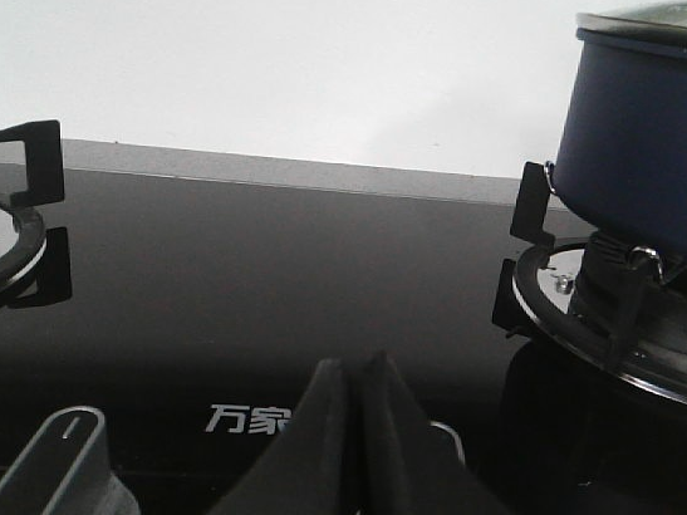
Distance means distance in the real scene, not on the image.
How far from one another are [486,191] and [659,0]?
219 mm

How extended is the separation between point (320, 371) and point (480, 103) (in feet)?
1.58

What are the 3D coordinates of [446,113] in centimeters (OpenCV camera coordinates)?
(9.2, -12.9, 54.8)

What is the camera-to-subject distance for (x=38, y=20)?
502mm

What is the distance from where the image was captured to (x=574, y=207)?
11.82 inches

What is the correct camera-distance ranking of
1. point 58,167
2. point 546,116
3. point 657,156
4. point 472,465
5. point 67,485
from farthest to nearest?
point 546,116 → point 58,167 → point 657,156 → point 472,465 → point 67,485

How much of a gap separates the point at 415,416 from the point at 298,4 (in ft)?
1.56

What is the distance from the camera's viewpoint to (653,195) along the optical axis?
0.26m

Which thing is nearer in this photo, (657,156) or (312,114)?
(657,156)

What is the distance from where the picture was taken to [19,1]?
19.52 inches

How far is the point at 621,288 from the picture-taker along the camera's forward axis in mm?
302

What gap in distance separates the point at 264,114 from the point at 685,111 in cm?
37.2

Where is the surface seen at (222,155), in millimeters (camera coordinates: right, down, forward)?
(-107, -91, 548)

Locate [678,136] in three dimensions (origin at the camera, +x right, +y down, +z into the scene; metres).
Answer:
(0.133, -0.048, 0.243)

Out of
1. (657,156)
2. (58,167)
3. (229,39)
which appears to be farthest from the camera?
(229,39)

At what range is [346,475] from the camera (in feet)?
0.30

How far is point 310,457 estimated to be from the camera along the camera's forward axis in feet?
0.26

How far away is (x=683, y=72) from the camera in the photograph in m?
0.23

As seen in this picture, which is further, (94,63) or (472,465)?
(94,63)

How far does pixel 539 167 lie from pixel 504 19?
20.9 cm

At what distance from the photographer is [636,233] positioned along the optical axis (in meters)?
0.27

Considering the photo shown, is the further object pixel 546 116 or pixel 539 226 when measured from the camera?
pixel 546 116

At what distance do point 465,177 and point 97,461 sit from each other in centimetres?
44.7
